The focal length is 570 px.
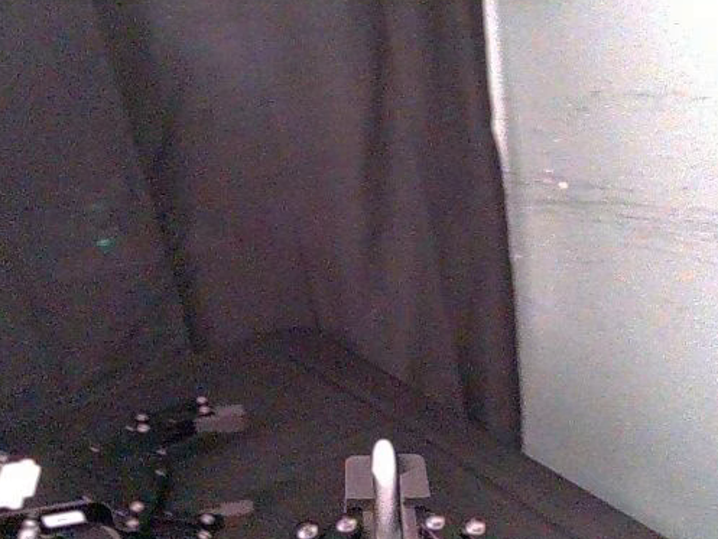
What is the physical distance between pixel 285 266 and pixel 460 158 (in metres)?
0.293

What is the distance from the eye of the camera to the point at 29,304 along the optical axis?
69.8 cm

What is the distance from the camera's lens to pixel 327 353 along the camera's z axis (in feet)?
2.515

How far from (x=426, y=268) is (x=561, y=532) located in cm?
48.0

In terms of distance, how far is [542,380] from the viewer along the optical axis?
34.32 inches

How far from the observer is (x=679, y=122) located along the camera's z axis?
0.604 meters

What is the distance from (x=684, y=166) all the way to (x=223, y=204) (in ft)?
1.834

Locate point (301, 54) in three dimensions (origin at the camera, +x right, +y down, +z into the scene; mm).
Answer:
(-77, -285, 744)

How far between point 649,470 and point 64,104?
86.8 cm

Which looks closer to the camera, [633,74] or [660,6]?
[660,6]

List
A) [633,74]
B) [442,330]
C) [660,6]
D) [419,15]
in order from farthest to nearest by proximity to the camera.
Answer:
1. [442,330]
2. [419,15]
3. [633,74]
4. [660,6]

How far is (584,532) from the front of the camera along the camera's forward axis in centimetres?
41.4

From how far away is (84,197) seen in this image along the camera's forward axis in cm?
69.7

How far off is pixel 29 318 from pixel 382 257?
1.566ft

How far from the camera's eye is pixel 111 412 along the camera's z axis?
0.687 metres

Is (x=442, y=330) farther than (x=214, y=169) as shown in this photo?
Yes

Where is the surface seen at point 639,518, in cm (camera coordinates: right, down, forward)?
(38.2, 33.9, 78.5)

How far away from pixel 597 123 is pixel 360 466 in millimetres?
647

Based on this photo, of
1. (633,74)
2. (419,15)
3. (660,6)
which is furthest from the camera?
(419,15)

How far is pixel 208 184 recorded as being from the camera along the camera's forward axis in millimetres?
758

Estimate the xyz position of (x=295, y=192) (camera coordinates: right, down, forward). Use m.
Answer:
(-0.090, -0.108, 0.800)

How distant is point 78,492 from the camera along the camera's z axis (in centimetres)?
33.8

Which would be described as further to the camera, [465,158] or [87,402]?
[465,158]
